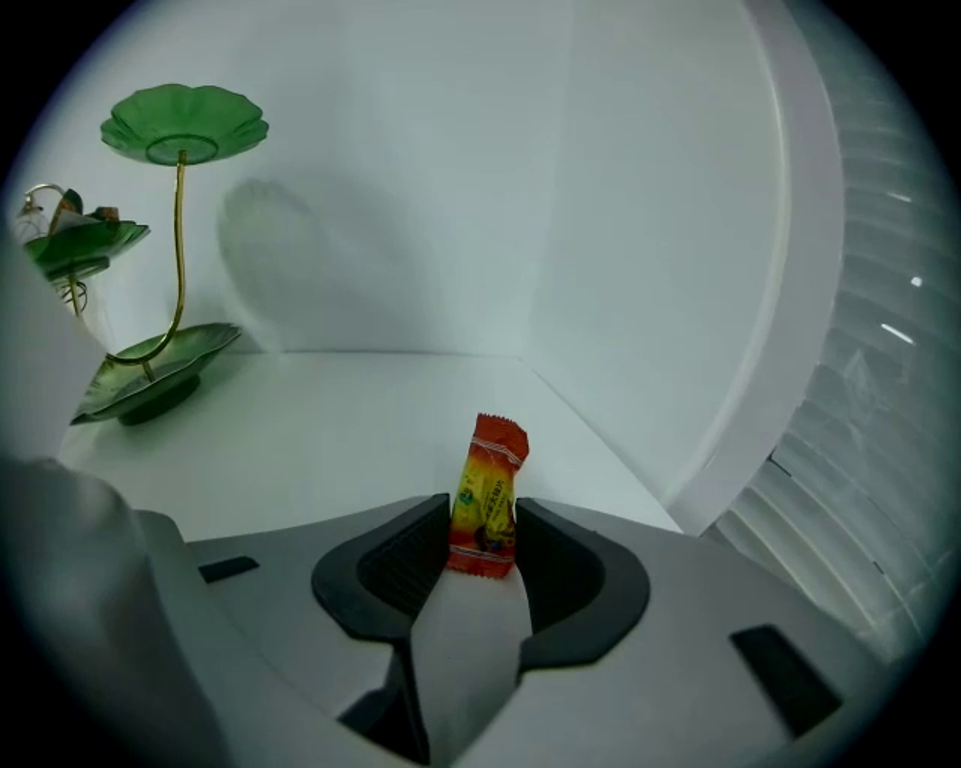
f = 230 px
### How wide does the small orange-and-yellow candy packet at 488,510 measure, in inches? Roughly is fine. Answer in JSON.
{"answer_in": 1}

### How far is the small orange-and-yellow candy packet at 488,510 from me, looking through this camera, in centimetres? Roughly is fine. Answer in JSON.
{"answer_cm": 10}

